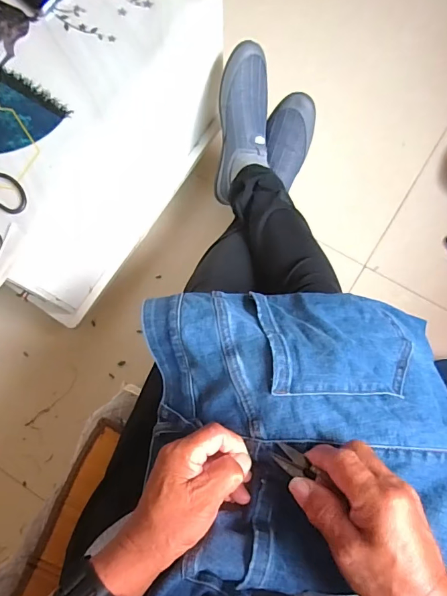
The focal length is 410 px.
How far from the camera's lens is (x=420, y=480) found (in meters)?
0.377

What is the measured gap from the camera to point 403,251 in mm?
964

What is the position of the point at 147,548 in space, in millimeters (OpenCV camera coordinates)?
(-60, 200, 301)

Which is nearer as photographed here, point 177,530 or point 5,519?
point 177,530

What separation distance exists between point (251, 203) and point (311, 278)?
0.214 meters

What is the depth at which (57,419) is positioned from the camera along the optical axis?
85.3cm

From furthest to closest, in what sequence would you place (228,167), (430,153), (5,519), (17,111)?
(430,153), (5,519), (228,167), (17,111)

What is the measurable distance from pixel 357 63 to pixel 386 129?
0.703 ft

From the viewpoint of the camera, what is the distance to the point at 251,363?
1.280 ft

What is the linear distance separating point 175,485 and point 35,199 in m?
0.423

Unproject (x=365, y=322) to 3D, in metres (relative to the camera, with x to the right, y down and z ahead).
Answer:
(0.159, 0.031, 0.471)

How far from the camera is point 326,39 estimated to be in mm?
1176

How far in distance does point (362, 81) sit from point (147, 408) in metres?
1.055

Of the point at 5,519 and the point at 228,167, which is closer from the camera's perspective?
the point at 228,167

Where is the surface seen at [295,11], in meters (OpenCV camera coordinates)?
(0.186, -0.758, 1.194)

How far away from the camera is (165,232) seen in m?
0.960

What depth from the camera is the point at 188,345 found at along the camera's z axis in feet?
1.343

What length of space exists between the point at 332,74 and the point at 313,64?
0.056 m

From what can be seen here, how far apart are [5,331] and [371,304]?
793 millimetres

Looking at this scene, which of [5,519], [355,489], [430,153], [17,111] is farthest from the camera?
[430,153]

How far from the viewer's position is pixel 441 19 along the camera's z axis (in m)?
1.164

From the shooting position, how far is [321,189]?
3.348 ft

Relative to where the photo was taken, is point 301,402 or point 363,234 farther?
point 363,234
